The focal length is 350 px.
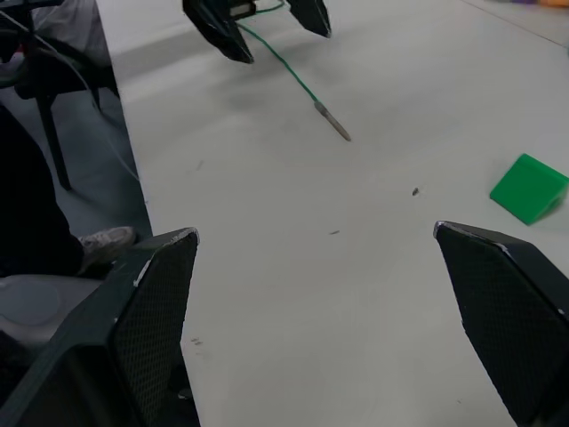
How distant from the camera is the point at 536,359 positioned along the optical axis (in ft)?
0.209

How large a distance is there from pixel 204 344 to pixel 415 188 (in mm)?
169

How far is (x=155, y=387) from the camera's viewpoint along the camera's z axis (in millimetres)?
70

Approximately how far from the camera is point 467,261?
0.086m

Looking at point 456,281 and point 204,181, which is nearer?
point 456,281

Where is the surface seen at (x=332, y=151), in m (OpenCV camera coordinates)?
(0.037, -0.046, 0.272)

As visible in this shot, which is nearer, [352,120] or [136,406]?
[136,406]

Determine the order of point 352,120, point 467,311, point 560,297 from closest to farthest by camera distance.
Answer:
point 560,297 < point 467,311 < point 352,120

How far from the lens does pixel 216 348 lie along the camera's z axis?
179 millimetres

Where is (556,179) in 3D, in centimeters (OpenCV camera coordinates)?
(16.3, -1.9, 20.5)

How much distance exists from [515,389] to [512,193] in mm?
189

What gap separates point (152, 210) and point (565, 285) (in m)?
0.239

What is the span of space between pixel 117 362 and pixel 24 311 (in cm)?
38.3

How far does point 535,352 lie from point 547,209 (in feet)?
0.665

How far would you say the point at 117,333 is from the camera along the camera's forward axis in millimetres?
59

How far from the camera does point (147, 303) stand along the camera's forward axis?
0.224 feet

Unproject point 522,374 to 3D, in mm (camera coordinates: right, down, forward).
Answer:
(47, 32, 67)

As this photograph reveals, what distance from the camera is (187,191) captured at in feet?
0.856

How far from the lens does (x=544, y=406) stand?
6.2 cm

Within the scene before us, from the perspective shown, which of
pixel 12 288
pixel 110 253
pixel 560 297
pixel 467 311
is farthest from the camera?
pixel 110 253

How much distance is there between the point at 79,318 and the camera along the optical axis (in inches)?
2.38

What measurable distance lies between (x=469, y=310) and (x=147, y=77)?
38.5 centimetres

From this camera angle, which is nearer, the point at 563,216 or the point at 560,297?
the point at 560,297
